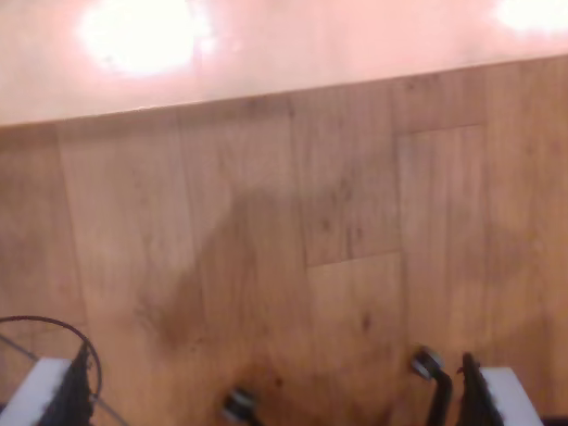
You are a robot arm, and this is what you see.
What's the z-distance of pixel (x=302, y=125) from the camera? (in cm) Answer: 38.6 centimetres
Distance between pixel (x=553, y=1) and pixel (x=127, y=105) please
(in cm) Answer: 23.3 centimetres
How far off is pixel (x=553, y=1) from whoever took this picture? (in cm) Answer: 35.7 centimetres
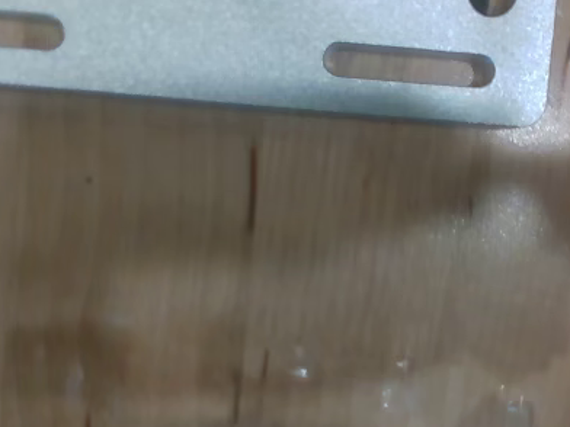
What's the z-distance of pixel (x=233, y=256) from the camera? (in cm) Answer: 17.4 centimetres
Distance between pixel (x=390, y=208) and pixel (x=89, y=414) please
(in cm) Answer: 7.1 centimetres
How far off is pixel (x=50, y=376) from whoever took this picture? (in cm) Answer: 17.6 centimetres
